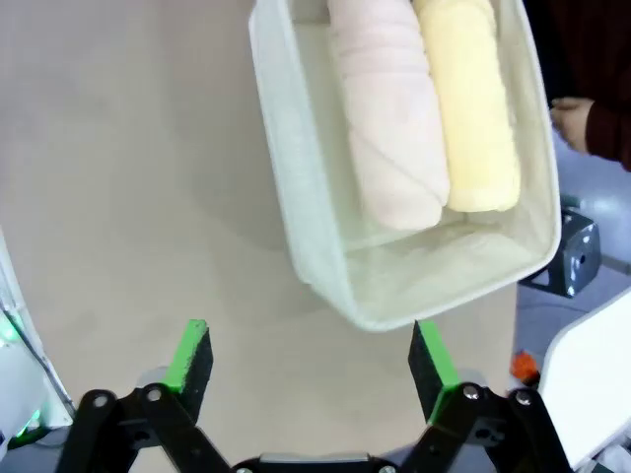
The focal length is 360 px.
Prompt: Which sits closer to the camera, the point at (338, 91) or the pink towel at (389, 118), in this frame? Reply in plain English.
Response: The pink towel at (389, 118) is closer.

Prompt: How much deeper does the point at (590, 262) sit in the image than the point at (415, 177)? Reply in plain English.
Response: Close to 79.8 centimeters.

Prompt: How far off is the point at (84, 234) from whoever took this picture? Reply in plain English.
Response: The point at (84, 234) sits about 30.4 centimeters away.

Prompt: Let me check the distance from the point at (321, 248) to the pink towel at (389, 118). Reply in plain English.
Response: About 11.8 centimeters apart.

